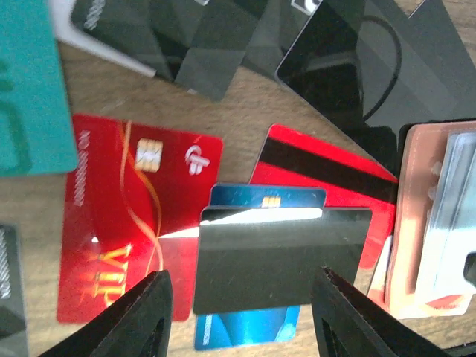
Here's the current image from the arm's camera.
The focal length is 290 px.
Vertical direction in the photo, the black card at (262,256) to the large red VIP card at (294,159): up.
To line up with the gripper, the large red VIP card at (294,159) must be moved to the left in this image.
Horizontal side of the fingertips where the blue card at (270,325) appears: right
